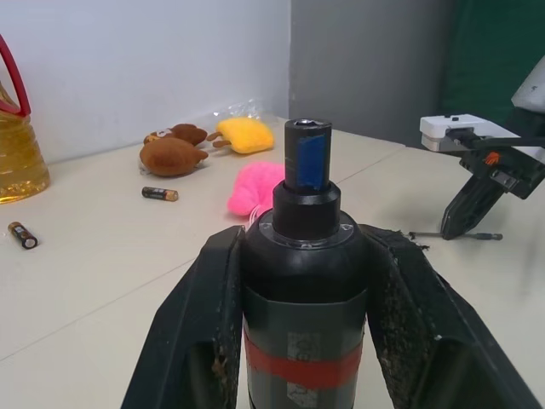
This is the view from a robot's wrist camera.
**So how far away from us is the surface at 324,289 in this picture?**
~0.07m.

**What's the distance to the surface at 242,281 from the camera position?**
~0.08m.

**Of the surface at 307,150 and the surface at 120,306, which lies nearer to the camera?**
The surface at 307,150.

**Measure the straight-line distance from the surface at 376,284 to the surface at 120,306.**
~0.24m.

